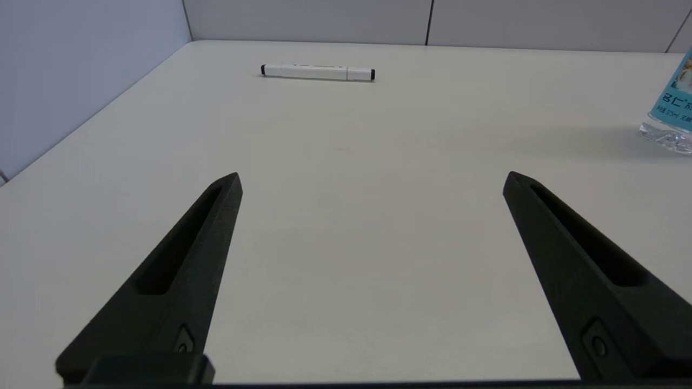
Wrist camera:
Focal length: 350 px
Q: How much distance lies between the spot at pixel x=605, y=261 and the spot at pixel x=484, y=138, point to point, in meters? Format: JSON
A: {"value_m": 0.298}
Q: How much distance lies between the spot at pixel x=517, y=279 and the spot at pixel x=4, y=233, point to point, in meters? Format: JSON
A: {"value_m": 0.356}
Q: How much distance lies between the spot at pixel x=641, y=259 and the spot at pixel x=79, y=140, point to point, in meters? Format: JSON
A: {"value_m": 0.493}
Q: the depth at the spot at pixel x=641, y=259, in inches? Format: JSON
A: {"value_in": 9.3}
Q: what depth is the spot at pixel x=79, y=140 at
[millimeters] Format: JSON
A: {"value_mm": 345}
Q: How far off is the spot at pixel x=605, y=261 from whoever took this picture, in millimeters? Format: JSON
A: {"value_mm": 81}
